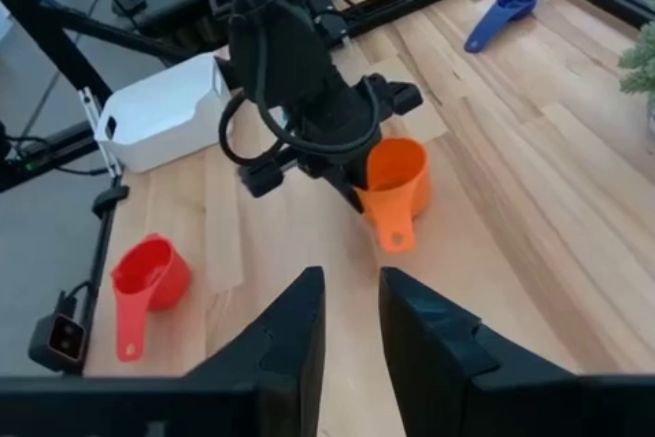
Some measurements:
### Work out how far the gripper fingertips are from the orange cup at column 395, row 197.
31.0 cm from the fingertips.

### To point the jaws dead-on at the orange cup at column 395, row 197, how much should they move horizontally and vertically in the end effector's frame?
It's 6.5 cm right and 8.1 cm down in the gripper's frame.

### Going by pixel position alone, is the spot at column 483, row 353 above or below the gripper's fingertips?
The spot at column 483, row 353 appears below the gripper's fingertips in the camera image.

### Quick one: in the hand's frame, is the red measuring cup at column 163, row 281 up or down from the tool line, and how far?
Move 18.3 cm down.

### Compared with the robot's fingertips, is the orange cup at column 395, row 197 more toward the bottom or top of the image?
The orange cup at column 395, row 197 is closer to the top edge than the robot's fingertips.

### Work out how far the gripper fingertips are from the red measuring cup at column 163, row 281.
40.3 cm from the fingertips.

